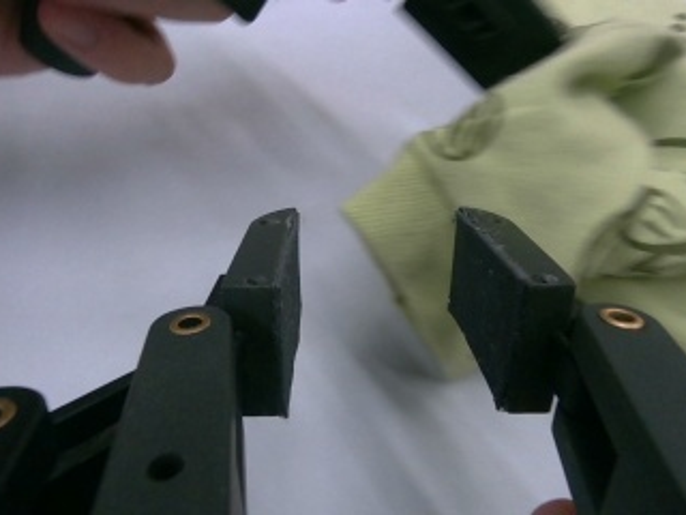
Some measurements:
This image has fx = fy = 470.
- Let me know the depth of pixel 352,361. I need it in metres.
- 0.136 metres.
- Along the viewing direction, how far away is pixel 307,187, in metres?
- 0.177 metres.
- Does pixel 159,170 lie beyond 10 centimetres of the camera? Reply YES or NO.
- YES.
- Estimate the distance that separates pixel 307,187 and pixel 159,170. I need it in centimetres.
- 5.9 centimetres.
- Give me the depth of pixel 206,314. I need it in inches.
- 3.0 inches.
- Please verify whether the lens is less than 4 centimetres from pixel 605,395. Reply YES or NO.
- NO.
